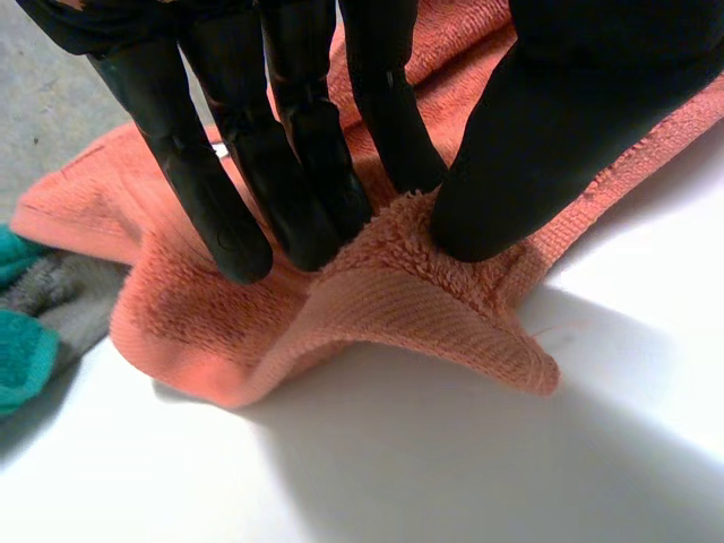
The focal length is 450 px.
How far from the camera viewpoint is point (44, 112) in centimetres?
54.0

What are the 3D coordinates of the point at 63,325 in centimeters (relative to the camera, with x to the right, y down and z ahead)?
(-15.0, 2.5, 22.1)

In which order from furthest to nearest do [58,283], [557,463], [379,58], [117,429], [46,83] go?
[46,83], [58,283], [117,429], [379,58], [557,463]

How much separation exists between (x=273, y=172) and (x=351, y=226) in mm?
28

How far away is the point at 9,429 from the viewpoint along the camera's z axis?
0.181m

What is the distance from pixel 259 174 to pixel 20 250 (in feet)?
0.581

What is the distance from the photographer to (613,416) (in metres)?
0.117

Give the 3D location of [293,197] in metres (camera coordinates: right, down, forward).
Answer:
(-0.020, -0.022, 0.126)

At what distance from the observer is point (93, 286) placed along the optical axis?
229 mm

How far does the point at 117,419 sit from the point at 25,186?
53.6 cm

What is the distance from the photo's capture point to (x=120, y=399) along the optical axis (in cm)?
17.4

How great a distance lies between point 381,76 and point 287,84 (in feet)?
0.096

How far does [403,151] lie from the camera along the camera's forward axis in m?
0.142

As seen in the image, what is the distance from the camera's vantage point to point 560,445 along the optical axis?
4.53 inches

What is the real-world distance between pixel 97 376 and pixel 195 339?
74 mm

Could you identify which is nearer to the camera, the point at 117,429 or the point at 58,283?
the point at 117,429

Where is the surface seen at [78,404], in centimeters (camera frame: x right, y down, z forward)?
(-11.7, 5.3, 18.1)

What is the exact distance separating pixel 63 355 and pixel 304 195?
16.6cm

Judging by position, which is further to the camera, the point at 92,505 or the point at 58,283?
the point at 58,283

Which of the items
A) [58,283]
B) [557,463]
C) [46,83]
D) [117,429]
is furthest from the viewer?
[46,83]

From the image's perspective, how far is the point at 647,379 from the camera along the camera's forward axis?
121mm

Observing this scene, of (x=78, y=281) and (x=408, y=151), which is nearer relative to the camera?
(x=408, y=151)

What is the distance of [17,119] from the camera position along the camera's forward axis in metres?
0.529
